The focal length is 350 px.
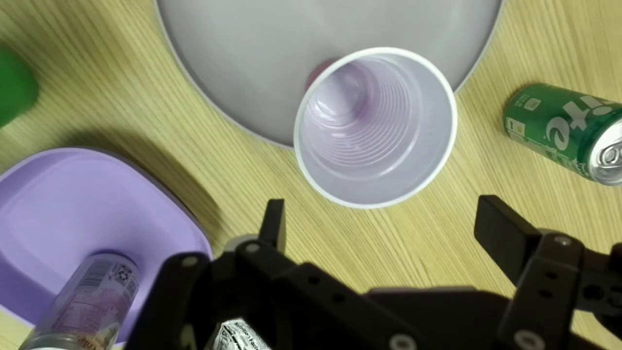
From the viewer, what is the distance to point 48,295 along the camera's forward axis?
34.0cm

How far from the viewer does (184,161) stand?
31.4 centimetres

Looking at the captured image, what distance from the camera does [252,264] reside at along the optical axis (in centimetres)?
10.3

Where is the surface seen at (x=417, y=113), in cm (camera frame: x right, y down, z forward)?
(6.8, -3.8, 23.5)

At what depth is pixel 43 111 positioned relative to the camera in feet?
0.926

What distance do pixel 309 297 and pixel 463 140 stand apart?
0.991 ft

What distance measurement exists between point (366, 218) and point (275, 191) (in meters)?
0.098

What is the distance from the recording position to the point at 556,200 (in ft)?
1.267

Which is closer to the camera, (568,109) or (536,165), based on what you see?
(568,109)

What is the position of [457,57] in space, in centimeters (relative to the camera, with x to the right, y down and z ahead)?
(12.2, -9.7, 30.2)

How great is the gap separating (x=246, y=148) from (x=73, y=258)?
0.194 metres

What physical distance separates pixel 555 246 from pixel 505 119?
10.04 inches

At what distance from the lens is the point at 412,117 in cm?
24.1

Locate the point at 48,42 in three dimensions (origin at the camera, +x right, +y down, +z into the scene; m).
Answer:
(-0.198, -0.096, 0.264)

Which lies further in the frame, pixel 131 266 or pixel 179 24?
pixel 131 266

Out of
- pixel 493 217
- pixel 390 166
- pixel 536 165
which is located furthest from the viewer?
pixel 536 165

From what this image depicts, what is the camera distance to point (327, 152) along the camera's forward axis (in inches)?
10.07

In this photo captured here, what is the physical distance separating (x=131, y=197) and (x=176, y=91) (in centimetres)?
10.4

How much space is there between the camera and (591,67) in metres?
0.329

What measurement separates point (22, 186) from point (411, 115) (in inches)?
12.62

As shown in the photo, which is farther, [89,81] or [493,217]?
[89,81]

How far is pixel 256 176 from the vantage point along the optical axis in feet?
1.077

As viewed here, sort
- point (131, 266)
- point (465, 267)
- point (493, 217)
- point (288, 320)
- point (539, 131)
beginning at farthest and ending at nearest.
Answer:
point (465, 267) → point (131, 266) → point (539, 131) → point (493, 217) → point (288, 320)
